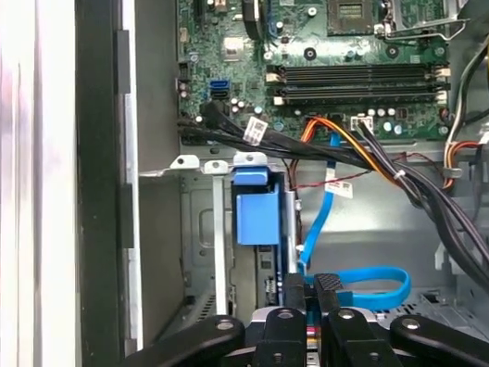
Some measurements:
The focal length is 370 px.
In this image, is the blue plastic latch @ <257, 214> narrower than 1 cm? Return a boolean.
False
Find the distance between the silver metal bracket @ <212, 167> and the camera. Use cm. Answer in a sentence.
The silver metal bracket @ <212, 167> has a depth from the camera of 19.0 cm.
